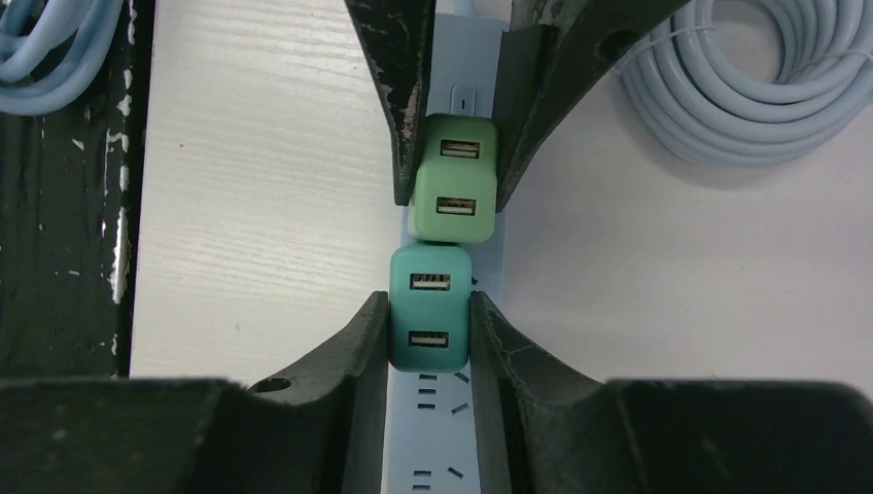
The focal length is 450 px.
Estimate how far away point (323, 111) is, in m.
0.211
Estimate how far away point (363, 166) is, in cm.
21.5
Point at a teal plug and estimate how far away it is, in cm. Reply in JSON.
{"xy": [431, 268], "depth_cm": 13.5}
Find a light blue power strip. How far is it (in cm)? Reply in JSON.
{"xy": [431, 465], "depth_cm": 19.1}
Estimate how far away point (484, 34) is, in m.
0.179
